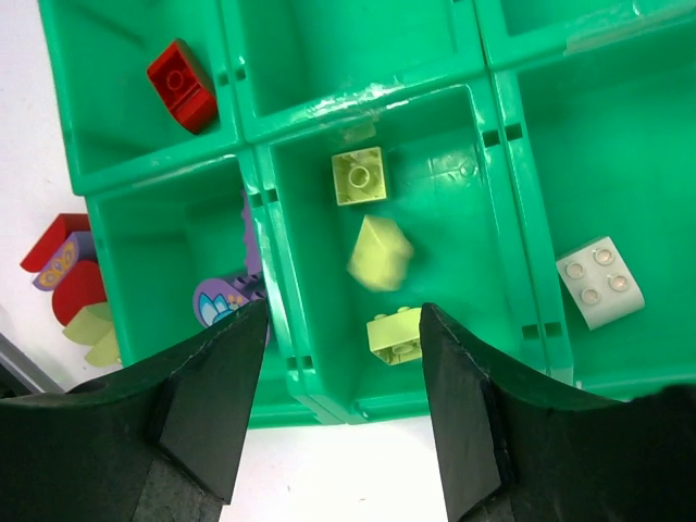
[request] Would you mind estimating how wide the white brick at (596, 281) is, in m?
[reply] 0.032 m.
[request] I'm about to grab the red brick at (182, 84). How wide is it, in m?
[reply] 0.036 m.
[request] What is the longest measurement of the white brick at (596, 281), in m?
[reply] 0.045 m.
[request] How long does the red brick at (182, 84) measure from end to end, in m?
[reply] 0.056 m.
[request] Compare the depth of the red brick at (182, 84) and the blurred brick at (381, 252). Which is farther?
[reply] The red brick.
